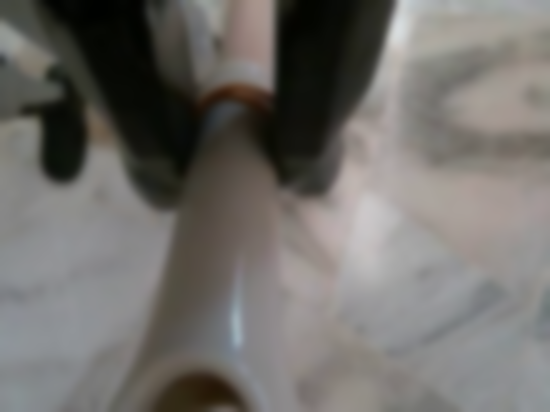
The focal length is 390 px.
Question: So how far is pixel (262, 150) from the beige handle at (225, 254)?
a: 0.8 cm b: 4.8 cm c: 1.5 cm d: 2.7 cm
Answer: d

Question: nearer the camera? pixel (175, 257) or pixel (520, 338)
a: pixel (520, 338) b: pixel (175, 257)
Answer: b

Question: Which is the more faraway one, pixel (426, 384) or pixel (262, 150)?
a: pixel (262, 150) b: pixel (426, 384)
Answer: b

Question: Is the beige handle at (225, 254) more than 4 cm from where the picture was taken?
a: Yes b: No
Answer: a

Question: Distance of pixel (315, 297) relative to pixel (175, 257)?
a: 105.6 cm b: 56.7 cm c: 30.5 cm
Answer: b

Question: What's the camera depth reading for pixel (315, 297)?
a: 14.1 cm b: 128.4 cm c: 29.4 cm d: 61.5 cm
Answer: d

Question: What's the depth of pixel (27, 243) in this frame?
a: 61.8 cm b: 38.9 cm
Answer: a

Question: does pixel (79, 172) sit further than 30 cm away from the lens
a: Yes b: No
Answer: a

